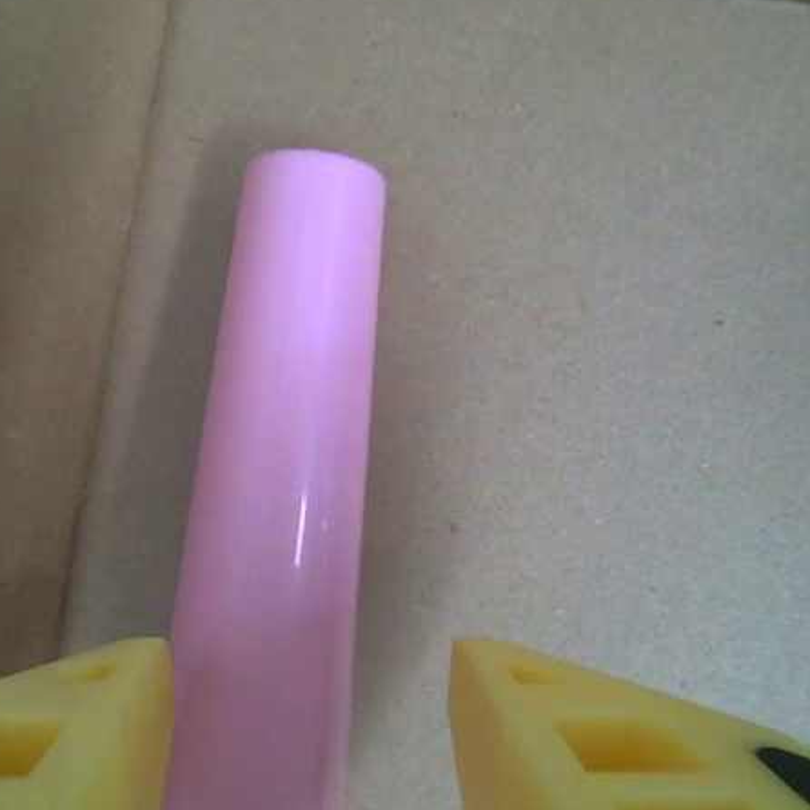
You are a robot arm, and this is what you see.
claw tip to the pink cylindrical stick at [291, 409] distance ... 3.5 cm.
